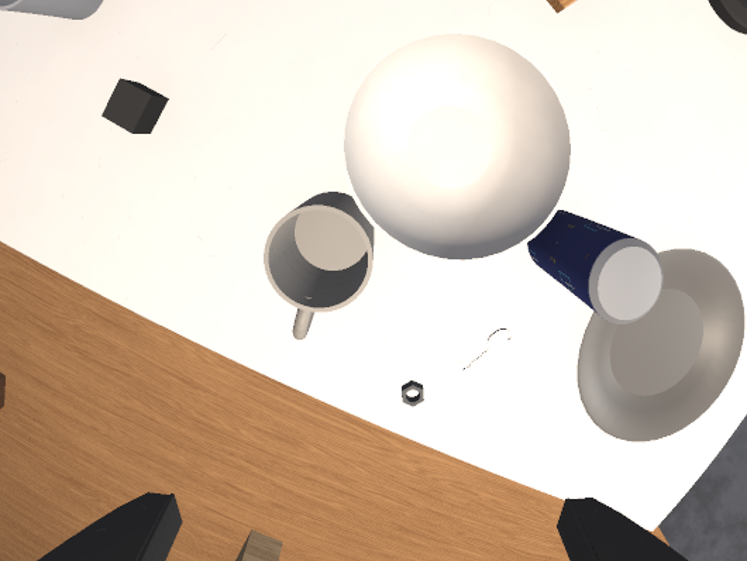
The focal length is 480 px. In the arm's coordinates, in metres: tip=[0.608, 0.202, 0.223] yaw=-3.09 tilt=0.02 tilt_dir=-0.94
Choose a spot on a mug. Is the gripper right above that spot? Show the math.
Mug: pixel (320, 257)
Spot straight below the gripper: (377, 241)
Error right in the picture ≈ -0.046 m
Error up in the picture ≈ -0.012 m
Picture right, in the arm's axes = (cos(yaw), sin(yaw)) = (cos(-3.09), sin(-3.09)) = (-0.999, -0.052)
Picture up, in the arm's axes = (-sin(yaw), cos(yaw)) = (0.052, -0.999)
Move = error right * picture right + error up * picture up = -0.046 * (-0.999, -0.052) + (-0.012) * (0.052, -0.999) = (0.045, 0.014) m
New position = tip + move = (0.608, 0.202) + (0.045, 0.014) = (0.653, 0.216) m
Distance to move = sqrt(0.045^2 + 0.014^2) = 0.047 m
Lined up (within 0.02 m)? 0.047 >= 0.02, so no
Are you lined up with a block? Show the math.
Block: pixel (134, 107)
Spot straight below the gripper: (377, 241)
Error right in the picture ≈ -0.185 m
Error up in the picture ≈ 0.120 m
Picture right, in the arm's axes = (cos(yaw), sin(yaw)) = (cos(-3.09), sin(-3.09)) = (-0.999, -0.052)
Picture up, in the arm's axes = (-sin(yaw), cos(yaw)) = (0.052, -0.999)
Move = error right * picture right + error up * picture up = -0.185 * (-0.999, -0.052) + 0.120 * (0.052, -0.999) = (0.191, -0.110) m
New position = tip + move = (0.608, 0.202) + (0.191, -0.110) = (0.799, 0.092) m
Distance to move = sqrt(0.191^2 + (-0.110)^2) = 0.220 m
Lined up (within 0.02 m)? 0.220 >= 0.02, so no
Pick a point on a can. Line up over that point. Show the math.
Can: pixel (599, 267)
Spot straight below the gripper: (377, 241)
Error right in the picture ≈ 0.128 m
Error up in the picture ≈ 0.014 m, after correcting for the viewing angle (in raw pixels, the point is below the landing spot)
Picture right, in the arm's axes = (cos(yaw), sin(yaw)) = (cos(-3.09), sin(-3.09)) = (-0.999, -0.052)
Picture up, in the arm's axes = (-sin(yaw), cos(yaw)) = (0.052, -0.999)
Move = error right * picture right + error up * picture up = 0.128 * (-0.999, -0.052) + 0.014 * (0.052, -0.999) = (-0.127, -0.021) m
New position = tip + move = (0.608, 0.202) + (-0.127, -0.021) = (0.481, 0.181) m
Distance to move = sqrt((-0.127)^2 + (-0.021)^2) = 0.129 m
Lined up already (within 0.02 m)? 0.129 >= 0.02, so no
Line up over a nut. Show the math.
Nut: pixel (413, 399)
Spot straight below the gripper: (377, 241)
Error right in the picture ≈ 0.034 m
Error up in the picture ≈ -0.141 m
Picture right, in the arm's axes = (cos(yaw), sin(yaw)) = (cos(-3.09), sin(-3.09)) = (-0.999, -0.052)
Picture up, in the arm's axes = (-sin(yaw), cos(yaw)) = (0.052, -0.999)
Move = error right * picture right + error up * picture up = 0.034 * (-0.999, -0.052) + (-0.141) * (0.052, -0.999) = (-0.041, 0.139) m
New position = tip + move = (0.608, 0.202) + (-0.041, 0.139) = (0.567, 0.341) m
Distance to move = sqrt((-0.041)^2 + 0.139^2) = 0.145 m
Lined up already (within 0.02 m)? 0.145 >= 0.02, so no
